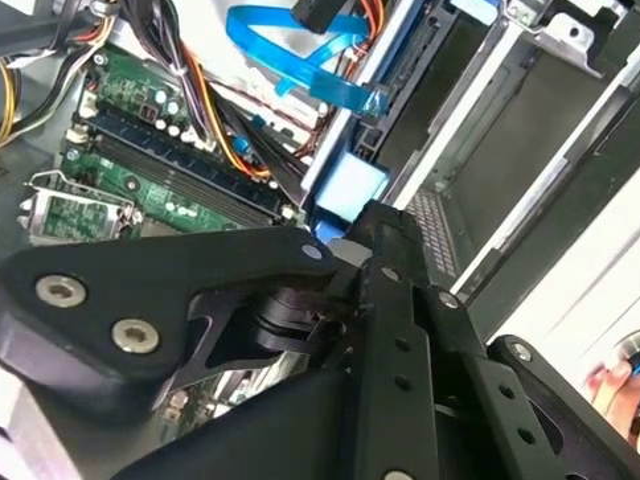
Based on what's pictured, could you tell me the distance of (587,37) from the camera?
0.18 meters

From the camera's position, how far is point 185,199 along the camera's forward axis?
0.38 metres

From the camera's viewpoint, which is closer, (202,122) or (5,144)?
(202,122)

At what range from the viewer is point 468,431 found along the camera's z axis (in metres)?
0.09

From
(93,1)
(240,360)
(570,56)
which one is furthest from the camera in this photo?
(93,1)

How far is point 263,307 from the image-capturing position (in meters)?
0.11

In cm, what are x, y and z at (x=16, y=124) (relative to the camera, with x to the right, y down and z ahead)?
(-19.9, -7.5, 35.8)

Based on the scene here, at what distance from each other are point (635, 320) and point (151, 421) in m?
0.46

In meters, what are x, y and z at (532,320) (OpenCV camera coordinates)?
(0.180, 0.068, 0.431)

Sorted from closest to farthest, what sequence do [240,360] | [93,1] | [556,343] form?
[240,360], [93,1], [556,343]

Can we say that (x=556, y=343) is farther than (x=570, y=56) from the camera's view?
Yes

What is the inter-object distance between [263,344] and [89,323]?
44 millimetres

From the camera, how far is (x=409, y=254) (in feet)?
0.44

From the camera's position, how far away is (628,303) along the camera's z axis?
41.5 centimetres

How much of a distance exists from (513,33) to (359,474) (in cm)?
17.7

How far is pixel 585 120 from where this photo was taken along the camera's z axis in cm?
19.0

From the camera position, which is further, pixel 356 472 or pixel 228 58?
pixel 228 58

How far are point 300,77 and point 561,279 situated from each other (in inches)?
12.76

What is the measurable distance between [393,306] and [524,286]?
0.13m

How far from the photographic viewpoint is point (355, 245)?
0.14 m

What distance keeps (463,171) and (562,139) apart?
0.16 m

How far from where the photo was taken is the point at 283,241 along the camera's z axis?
0.11 m

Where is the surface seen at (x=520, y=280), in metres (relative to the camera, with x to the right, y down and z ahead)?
(0.084, 0.017, 0.214)
